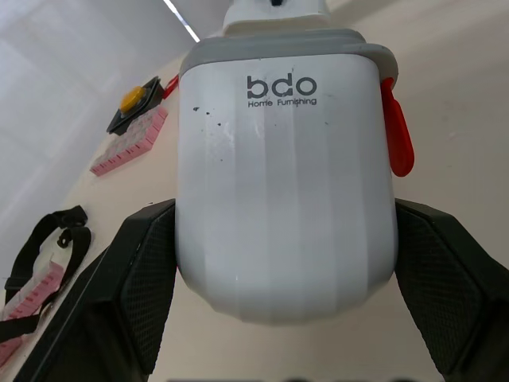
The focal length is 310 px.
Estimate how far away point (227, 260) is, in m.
0.075
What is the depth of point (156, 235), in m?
0.078
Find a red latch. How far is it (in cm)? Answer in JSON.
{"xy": [402, 155], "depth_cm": 10.1}
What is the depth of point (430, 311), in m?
0.072
